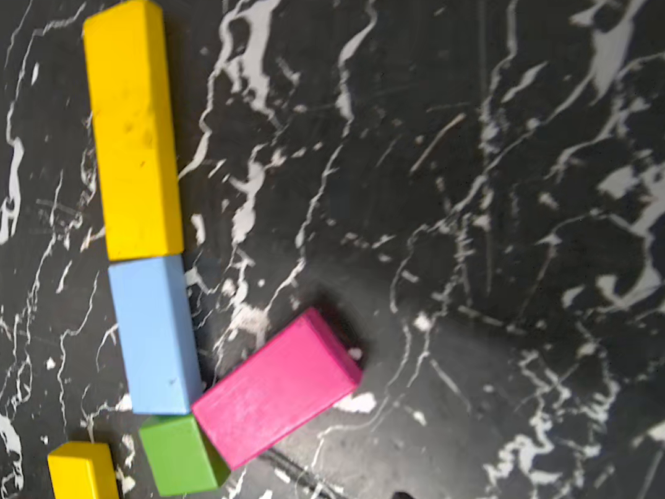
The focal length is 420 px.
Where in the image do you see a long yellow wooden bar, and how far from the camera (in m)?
(131, 126), 0.147 m

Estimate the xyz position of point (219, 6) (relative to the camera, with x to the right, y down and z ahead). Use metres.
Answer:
(-0.042, -0.083, 0.153)

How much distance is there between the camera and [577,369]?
0.144 metres

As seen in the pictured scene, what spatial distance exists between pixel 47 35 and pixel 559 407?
0.236 m

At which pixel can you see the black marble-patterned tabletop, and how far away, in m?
(536,223), 0.143 m

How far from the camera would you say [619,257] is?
140 mm

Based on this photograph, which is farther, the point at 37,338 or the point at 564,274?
the point at 37,338

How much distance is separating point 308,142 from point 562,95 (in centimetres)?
7.0

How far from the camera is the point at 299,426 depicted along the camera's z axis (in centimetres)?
14.4

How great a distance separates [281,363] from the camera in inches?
5.66

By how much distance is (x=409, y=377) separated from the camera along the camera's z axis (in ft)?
0.497

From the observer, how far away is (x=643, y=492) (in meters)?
0.143

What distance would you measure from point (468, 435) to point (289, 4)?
147 millimetres

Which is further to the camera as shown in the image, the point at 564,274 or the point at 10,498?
the point at 10,498

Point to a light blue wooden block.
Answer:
[154,338]

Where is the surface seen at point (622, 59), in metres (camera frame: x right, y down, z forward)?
(0.071, -0.045, 0.137)

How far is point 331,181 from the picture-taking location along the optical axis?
15.1cm

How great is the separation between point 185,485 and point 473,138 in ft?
0.507

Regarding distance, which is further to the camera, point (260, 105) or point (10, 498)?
point (10, 498)

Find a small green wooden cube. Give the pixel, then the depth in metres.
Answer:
(179, 455), 0.154 metres

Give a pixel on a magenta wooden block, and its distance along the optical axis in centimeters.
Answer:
[276, 386], 14.4 centimeters

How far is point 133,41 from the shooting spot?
0.145m
